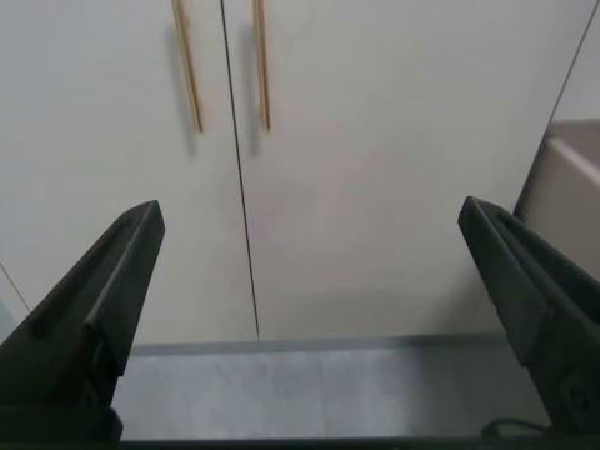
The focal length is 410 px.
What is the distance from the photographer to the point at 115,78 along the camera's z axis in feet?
1.493

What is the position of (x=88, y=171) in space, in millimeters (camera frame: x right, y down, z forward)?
(-283, -71, 527)

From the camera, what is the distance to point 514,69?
19.49 inches

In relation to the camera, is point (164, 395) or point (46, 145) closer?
point (46, 145)

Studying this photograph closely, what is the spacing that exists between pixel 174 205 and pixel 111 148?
11.4 cm

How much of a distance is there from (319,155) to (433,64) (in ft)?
0.572

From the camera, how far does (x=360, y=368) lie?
34.69 inches

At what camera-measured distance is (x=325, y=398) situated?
2.716 feet

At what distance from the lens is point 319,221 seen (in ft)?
2.028

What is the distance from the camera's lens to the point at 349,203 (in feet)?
1.969

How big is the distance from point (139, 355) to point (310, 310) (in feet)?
1.371

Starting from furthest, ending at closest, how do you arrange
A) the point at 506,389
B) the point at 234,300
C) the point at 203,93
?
the point at 506,389, the point at 234,300, the point at 203,93

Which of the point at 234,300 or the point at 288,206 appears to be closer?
the point at 288,206

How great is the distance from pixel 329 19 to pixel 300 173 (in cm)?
19.6

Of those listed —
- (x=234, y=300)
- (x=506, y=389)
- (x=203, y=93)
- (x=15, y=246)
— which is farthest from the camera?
(x=506, y=389)

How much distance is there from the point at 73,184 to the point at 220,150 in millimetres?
209

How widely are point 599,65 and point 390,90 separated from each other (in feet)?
0.841

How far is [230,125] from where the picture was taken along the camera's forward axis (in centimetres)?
50.7

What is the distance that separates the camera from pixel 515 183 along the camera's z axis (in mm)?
602

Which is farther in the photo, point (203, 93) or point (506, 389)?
point (506, 389)

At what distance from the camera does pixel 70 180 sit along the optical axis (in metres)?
0.532

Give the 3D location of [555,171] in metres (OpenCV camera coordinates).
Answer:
(0.351, -0.073, 0.567)

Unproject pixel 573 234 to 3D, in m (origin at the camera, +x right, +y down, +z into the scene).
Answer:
(0.358, 0.012, 0.540)
